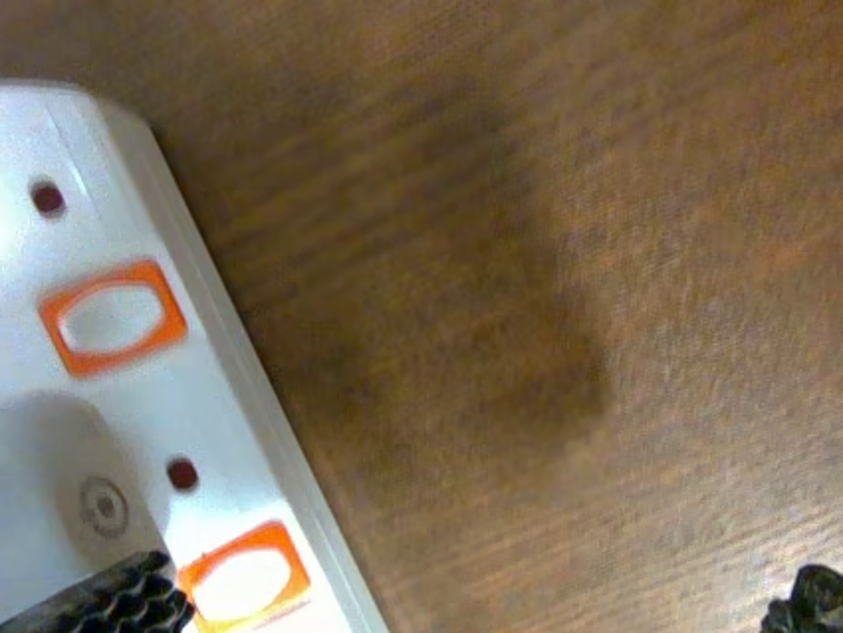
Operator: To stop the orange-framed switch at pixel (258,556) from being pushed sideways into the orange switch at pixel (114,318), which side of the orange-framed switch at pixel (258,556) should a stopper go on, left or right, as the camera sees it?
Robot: left
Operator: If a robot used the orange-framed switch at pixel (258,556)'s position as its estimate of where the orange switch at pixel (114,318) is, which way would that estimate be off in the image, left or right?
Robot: right
